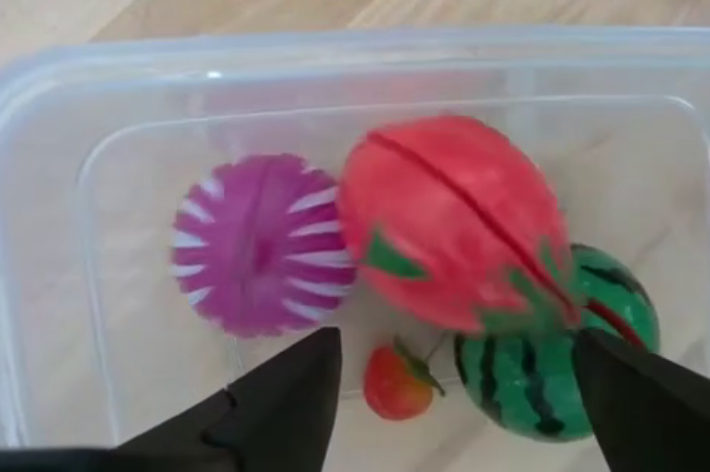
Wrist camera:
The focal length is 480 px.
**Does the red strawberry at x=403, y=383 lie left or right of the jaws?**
left

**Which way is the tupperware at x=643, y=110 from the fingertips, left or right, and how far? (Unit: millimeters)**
right 78

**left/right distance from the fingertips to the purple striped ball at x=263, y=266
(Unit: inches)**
left 2.1

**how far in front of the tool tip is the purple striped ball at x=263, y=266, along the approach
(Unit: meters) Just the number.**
0.031

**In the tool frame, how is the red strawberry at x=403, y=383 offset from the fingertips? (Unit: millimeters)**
left 16; down 41; forward 49

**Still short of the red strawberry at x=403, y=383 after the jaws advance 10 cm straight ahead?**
no

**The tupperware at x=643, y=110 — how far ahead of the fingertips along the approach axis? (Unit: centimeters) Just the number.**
10.2

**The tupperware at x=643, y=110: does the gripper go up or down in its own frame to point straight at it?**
up

